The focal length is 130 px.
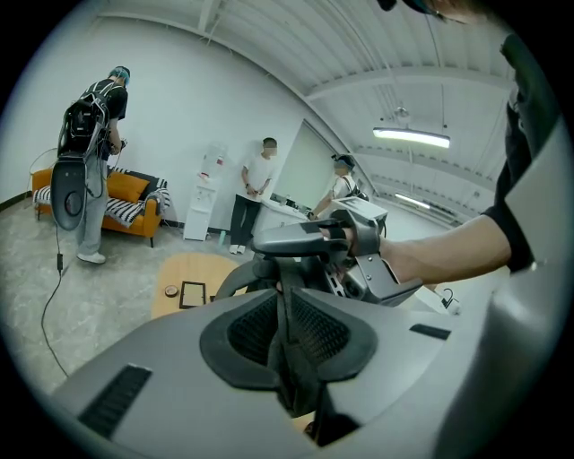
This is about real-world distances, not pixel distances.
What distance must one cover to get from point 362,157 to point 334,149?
3.224 feet

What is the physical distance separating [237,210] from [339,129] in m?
2.624

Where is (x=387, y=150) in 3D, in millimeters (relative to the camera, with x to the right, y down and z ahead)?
(2195, -1628, 2292)

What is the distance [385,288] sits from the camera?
9.2 centimetres

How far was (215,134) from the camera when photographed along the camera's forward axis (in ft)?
4.766

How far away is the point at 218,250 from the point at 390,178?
15.785 ft

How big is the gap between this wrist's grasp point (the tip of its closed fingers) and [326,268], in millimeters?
47

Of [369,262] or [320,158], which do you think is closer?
[369,262]

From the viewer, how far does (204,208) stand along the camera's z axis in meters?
1.490

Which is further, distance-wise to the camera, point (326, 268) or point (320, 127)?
point (320, 127)

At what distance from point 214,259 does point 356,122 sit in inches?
119.32

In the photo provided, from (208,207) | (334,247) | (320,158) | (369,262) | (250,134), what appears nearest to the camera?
(369,262)

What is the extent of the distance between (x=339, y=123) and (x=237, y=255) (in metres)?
3.073

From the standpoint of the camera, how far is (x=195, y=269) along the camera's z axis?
24.86 inches

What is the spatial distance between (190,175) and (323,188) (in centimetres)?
274.0

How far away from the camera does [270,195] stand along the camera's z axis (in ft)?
7.422

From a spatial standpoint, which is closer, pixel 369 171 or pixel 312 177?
pixel 312 177

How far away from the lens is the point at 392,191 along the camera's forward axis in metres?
4.008

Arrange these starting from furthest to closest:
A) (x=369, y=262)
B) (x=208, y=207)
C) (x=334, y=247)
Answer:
(x=208, y=207), (x=334, y=247), (x=369, y=262)

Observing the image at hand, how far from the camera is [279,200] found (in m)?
2.536

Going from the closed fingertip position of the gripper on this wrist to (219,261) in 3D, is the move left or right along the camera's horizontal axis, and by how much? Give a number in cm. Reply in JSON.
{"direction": "left", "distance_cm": 42.9}

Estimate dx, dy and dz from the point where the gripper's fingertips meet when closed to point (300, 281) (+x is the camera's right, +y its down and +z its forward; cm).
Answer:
(0.8, 0.5, 2.5)

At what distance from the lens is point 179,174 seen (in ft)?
4.609

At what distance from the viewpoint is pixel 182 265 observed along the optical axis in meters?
0.601

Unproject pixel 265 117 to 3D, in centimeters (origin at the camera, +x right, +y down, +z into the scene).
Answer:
(-30.4, -161.1, 169.8)

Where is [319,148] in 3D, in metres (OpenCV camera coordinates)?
(0.735, -1.652, 2.622)

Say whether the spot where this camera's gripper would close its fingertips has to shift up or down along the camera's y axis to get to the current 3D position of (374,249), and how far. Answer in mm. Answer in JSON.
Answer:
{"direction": "up", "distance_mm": 29}
